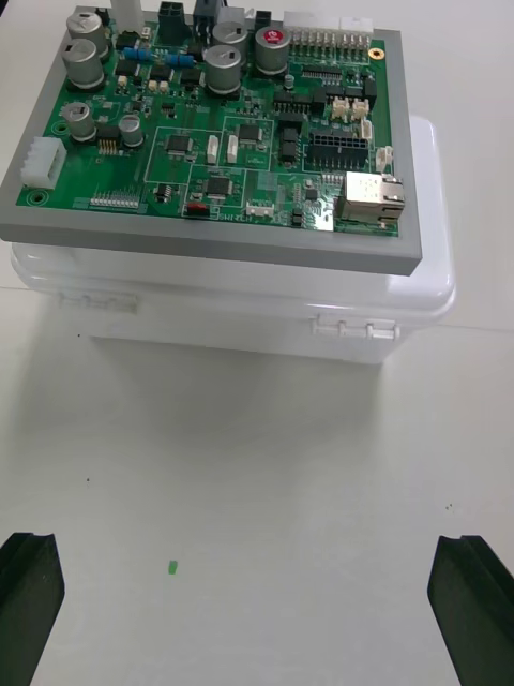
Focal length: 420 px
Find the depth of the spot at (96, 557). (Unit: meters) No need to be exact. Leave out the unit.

0.27

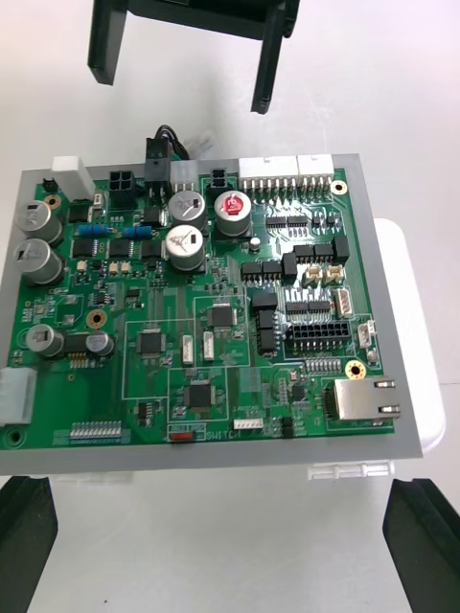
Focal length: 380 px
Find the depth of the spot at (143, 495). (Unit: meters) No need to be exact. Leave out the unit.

0.29

